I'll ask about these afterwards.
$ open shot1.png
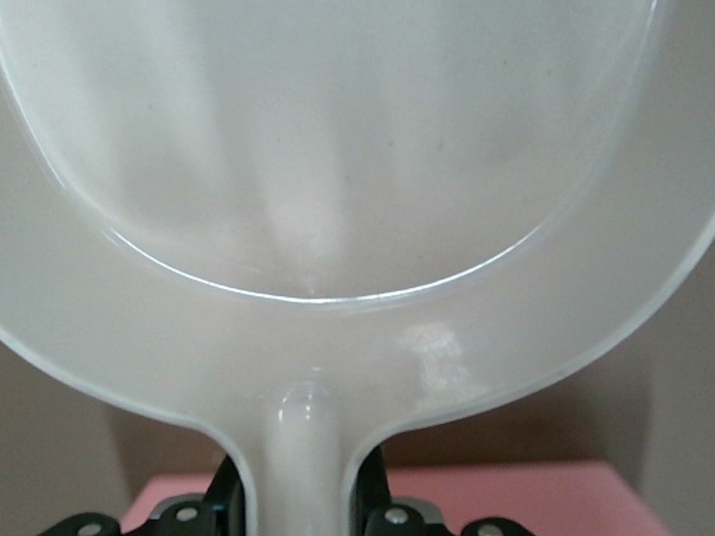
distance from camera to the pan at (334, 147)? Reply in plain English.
I'd estimate 0.173 m.
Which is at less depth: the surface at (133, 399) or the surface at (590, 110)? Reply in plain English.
The surface at (133, 399), by the look of it.
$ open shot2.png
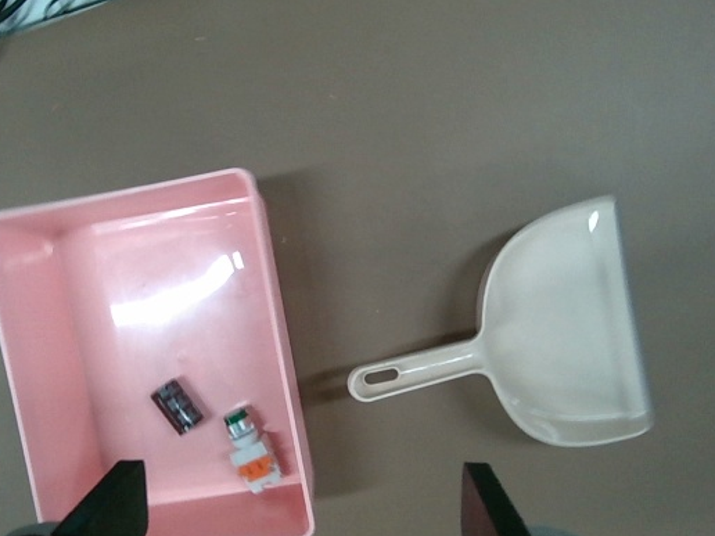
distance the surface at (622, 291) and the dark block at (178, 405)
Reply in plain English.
They're about 0.453 m apart.
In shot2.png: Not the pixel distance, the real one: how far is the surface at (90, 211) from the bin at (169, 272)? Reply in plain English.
About 0.095 m apart.
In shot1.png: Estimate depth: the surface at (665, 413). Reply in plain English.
The depth is 0.333 m.
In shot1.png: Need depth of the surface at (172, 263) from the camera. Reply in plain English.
That's 0.181 m.
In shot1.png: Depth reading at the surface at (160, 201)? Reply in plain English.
Around 0.177 m.
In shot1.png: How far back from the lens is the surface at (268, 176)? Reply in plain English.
The camera is 0.176 m from the surface at (268, 176).
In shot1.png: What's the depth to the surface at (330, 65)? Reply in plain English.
Estimated at 0.164 m.
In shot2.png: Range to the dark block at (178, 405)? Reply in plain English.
0.529 m from the camera.
